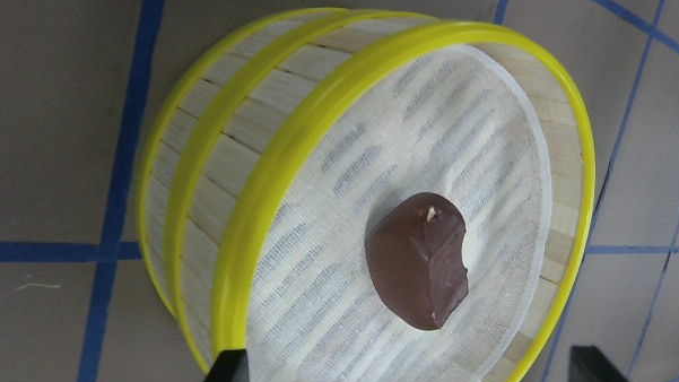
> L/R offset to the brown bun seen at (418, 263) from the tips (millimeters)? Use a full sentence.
The lateral offset of the brown bun seen at (418, 263) from the gripper fingertips is 12 millimeters right.
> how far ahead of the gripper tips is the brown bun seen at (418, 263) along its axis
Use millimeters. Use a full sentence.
Along the tool axis, the brown bun seen at (418, 263) sits beyond the tool tip by 81 millimeters.
